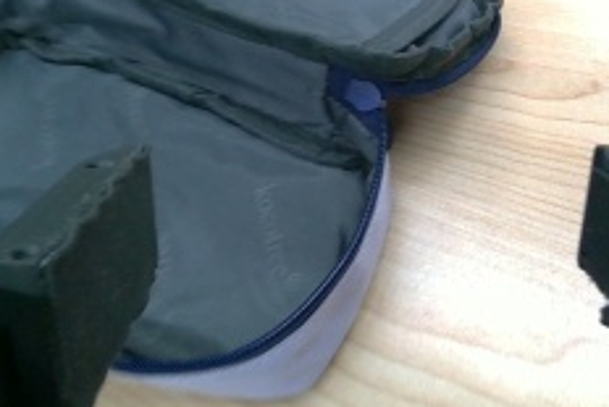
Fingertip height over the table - 3.7 inches.
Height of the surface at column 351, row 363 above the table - 0.0 inches.
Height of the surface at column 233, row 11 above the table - 2.1 inches.
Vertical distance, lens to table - 7.7 inches.
